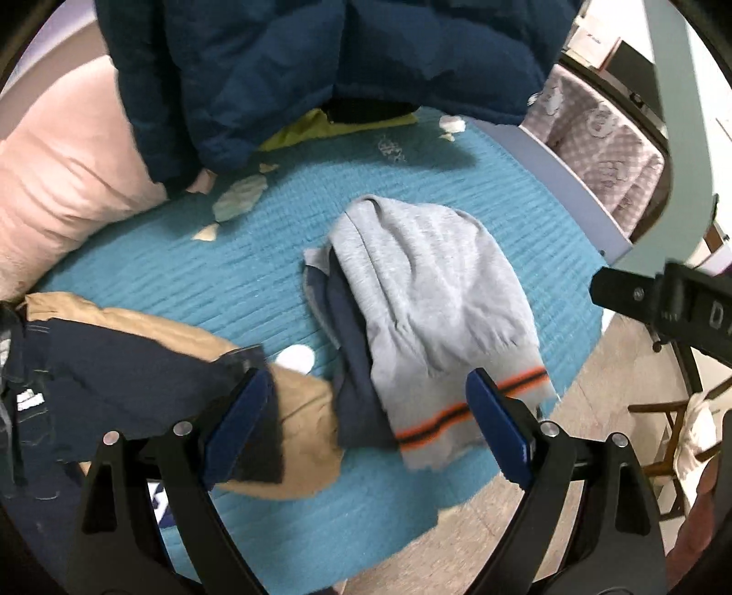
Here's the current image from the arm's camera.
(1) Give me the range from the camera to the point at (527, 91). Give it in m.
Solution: Roughly 0.281 m.
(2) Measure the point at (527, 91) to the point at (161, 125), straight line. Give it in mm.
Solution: That's roughly 468 mm.
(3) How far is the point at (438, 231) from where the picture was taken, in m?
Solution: It's roughly 0.289 m from the lens.
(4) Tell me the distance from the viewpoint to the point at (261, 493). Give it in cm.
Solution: That's 20.5 cm.
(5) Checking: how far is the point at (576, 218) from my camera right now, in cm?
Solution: Roughly 46.9 cm from the viewpoint.
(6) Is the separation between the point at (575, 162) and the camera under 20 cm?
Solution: nope
